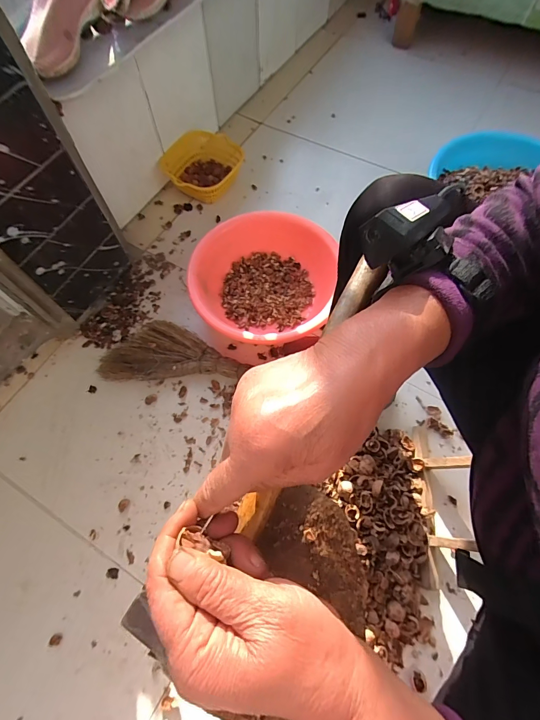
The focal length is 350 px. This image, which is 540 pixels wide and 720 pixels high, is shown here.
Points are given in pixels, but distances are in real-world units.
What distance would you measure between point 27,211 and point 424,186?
2.061 feet

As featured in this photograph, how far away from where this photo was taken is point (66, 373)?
806mm

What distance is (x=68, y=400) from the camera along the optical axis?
0.77 metres

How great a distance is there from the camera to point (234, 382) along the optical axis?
2.520 feet

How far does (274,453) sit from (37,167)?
667 millimetres

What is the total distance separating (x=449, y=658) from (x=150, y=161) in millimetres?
1236

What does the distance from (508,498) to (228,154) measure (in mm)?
1063

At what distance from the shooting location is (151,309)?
2.814 ft

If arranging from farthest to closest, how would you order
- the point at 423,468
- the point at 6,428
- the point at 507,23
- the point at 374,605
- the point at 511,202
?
1. the point at 507,23
2. the point at 6,428
3. the point at 423,468
4. the point at 374,605
5. the point at 511,202

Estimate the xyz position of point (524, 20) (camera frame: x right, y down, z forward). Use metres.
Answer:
(0.817, -1.092, 1.123)

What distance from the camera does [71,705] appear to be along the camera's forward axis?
1.878 ft

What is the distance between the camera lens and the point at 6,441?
735 mm

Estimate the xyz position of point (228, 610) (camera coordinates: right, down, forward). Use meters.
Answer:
(-0.020, 0.121, 0.169)

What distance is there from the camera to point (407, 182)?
0.37 metres

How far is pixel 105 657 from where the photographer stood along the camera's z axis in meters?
0.60

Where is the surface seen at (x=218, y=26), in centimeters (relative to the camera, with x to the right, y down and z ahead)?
(-12.8, -83.4, 87.4)

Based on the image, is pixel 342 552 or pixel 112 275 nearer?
pixel 342 552

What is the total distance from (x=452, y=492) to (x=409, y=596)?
0.20m

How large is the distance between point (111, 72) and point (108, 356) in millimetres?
548

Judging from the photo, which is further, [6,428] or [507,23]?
[507,23]

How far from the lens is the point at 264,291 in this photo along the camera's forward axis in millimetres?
849

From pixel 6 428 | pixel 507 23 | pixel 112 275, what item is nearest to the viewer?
pixel 6 428

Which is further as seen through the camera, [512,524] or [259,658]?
[512,524]
